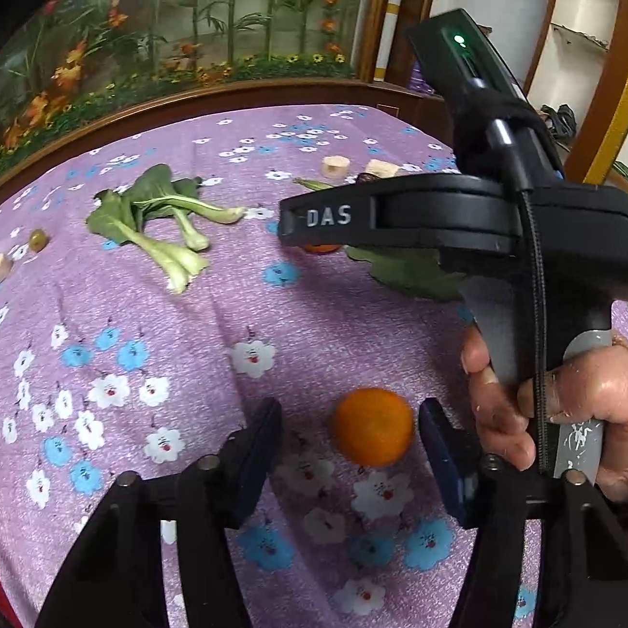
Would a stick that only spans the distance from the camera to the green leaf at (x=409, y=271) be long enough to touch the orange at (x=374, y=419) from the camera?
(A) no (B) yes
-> (B) yes
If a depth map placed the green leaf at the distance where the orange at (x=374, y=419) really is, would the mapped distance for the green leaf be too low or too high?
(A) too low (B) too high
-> (A) too low
